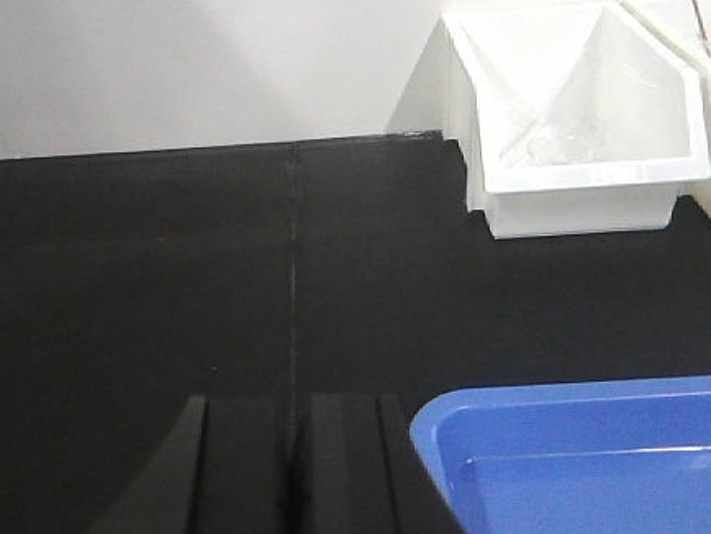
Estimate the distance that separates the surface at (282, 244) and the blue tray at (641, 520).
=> 12.7 in.
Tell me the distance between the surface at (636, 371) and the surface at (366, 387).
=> 6.2 in.
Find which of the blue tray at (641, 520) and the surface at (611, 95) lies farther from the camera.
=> The surface at (611, 95).
